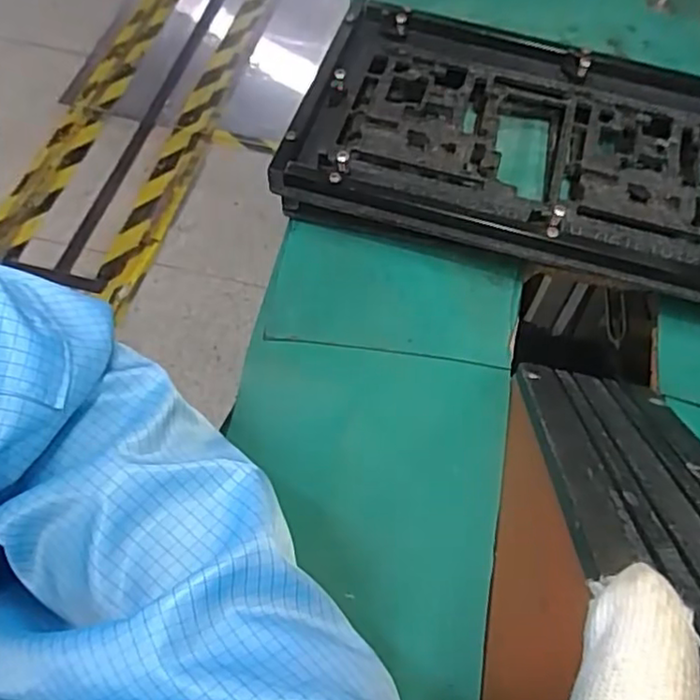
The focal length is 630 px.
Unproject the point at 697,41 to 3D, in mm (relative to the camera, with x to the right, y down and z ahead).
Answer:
(284, -246, 544)

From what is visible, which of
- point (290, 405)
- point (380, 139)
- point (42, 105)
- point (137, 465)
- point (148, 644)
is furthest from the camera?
point (42, 105)

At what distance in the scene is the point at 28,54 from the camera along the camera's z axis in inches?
67.17

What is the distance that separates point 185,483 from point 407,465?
12.6 cm

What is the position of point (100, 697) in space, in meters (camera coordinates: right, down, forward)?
(-0.083, 0.116, 0.199)

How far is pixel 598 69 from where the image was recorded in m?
0.465

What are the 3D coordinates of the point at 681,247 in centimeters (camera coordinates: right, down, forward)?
(19.9, -5.9, 38.2)

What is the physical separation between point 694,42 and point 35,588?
1.995ft

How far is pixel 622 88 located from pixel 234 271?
38.95 inches

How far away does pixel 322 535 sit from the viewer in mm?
304

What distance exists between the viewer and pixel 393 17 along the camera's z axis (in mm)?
474

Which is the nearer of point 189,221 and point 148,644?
point 148,644

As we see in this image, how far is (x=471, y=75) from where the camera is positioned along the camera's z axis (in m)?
0.466

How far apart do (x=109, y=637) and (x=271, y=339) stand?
19.6cm

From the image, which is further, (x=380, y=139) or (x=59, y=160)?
(x=59, y=160)

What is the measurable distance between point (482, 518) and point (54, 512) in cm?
19.5

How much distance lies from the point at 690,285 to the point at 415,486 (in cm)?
19.8

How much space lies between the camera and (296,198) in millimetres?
395

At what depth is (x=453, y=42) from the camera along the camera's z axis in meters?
0.481

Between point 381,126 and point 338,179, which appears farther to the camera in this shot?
point 381,126

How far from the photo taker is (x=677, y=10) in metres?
0.571

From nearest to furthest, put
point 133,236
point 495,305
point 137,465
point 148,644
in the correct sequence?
point 148,644, point 137,465, point 495,305, point 133,236

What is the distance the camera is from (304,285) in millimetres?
386
